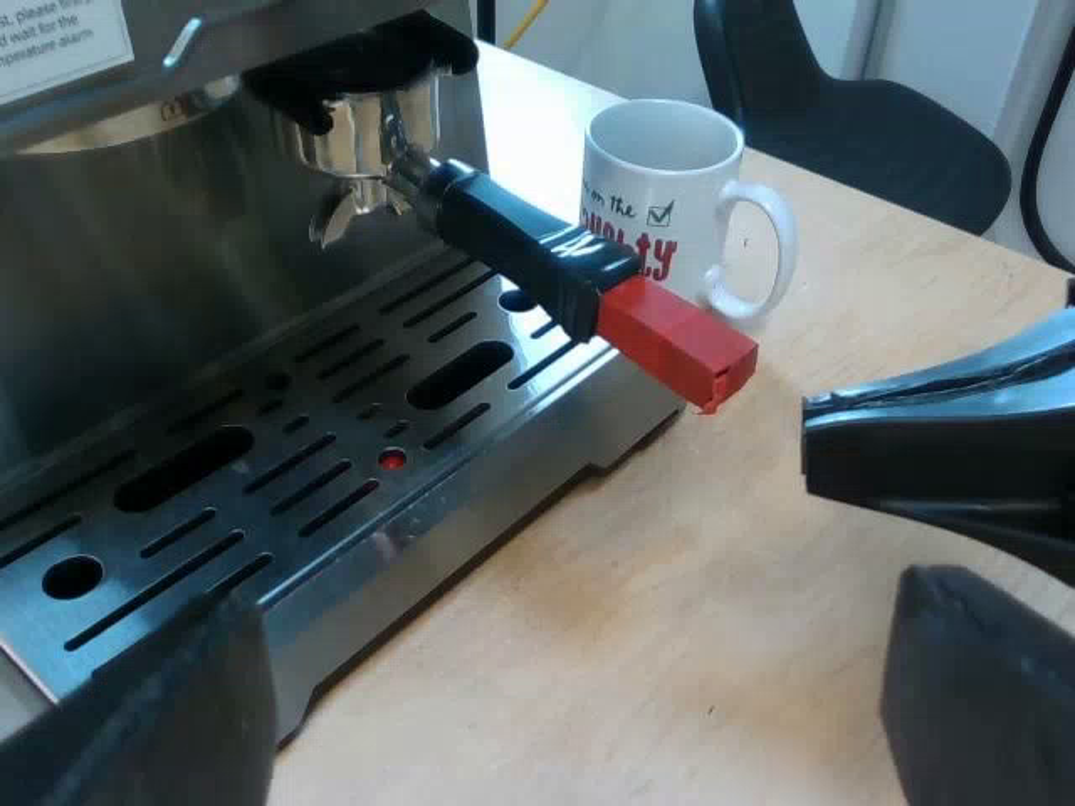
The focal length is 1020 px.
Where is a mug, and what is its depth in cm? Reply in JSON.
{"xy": [665, 193], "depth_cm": 49.6}
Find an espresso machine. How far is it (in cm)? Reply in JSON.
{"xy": [135, 254], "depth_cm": 37.1}
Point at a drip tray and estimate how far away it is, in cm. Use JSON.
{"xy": [435, 526], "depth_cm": 37.7}
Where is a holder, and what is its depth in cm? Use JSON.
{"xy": [506, 227], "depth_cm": 32.8}
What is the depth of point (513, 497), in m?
0.405
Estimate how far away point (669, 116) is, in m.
0.548
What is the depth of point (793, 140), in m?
1.089
